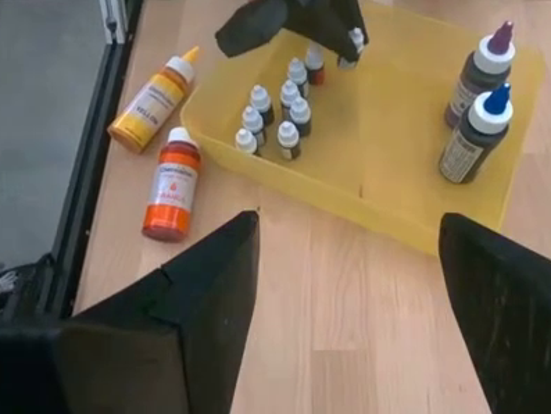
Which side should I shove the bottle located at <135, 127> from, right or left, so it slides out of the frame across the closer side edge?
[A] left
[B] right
[B] right

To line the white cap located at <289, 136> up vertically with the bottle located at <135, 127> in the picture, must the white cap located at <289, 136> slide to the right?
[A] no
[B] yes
[A] no

